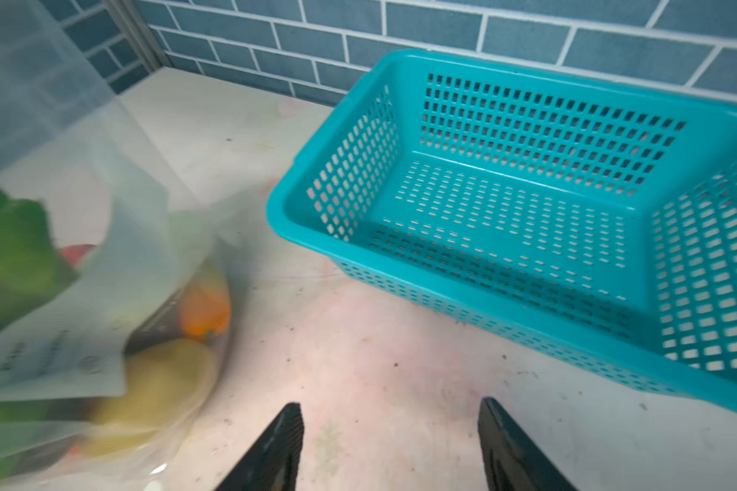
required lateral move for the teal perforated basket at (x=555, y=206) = right
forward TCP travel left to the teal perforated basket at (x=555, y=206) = 25.2 cm
